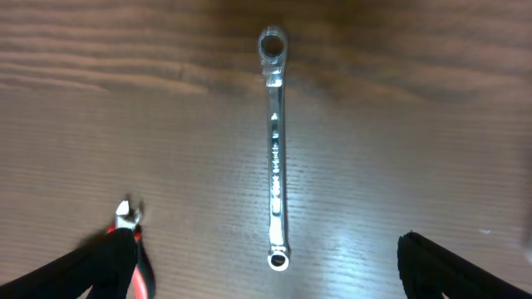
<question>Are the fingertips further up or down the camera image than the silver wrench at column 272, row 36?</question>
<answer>The fingertips are further down in the camera image.</answer>
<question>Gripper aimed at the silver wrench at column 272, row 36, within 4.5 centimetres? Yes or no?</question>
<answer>No.</answer>
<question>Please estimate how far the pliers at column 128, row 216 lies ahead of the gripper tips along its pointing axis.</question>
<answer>It's 9.6 centimetres.</answer>
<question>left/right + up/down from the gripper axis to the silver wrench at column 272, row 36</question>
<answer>Shift 0.3 centimetres to the right and 6.2 centimetres up.</answer>
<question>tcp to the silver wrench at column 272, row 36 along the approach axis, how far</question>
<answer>About 10.6 centimetres along the axis.</answer>
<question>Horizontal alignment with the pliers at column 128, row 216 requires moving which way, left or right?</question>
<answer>The pliers at column 128, row 216? left.</answer>
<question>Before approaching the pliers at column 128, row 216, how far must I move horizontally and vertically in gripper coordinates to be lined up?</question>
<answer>The sideways and vertical offset from the gripper's axis to the pliers at column 128, row 216 is 11.0 centimetres to the left and 6.8 centimetres down.</answer>
